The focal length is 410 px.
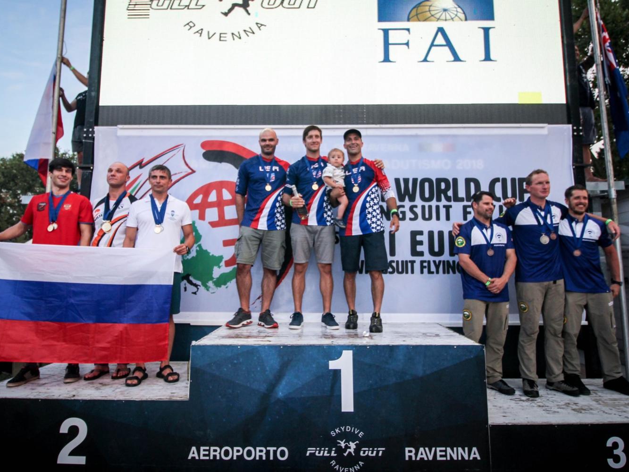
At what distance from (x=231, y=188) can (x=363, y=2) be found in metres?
2.45

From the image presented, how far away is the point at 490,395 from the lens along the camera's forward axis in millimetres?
3356

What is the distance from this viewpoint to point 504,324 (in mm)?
3582

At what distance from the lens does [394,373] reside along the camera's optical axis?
8.98 feet

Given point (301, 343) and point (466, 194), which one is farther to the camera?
point (466, 194)

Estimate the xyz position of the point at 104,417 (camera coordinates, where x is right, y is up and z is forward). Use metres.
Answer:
(-1.43, -1.24, 2.78)

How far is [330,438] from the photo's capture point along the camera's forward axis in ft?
8.75

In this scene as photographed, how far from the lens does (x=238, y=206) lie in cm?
384

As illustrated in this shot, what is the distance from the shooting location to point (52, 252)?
3.33 meters

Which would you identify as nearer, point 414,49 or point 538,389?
point 538,389

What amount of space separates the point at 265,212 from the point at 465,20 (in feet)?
9.84

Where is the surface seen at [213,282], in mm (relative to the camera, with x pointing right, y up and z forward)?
(-1027, -468, 4156)

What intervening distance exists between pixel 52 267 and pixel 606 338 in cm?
474

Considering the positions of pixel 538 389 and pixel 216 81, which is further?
pixel 216 81

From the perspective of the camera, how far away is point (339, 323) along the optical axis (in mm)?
3835

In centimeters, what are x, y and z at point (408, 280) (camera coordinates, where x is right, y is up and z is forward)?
(95, -45, 414)

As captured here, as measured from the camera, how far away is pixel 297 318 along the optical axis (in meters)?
3.59

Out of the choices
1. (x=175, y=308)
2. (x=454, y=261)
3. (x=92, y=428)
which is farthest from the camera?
(x=454, y=261)

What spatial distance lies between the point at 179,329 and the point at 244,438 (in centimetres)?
171

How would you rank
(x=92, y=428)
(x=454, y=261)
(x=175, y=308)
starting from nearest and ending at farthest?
(x=92, y=428) < (x=175, y=308) < (x=454, y=261)

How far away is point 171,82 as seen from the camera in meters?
4.34

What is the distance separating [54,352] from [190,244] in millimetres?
1338

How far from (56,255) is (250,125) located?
7.15ft
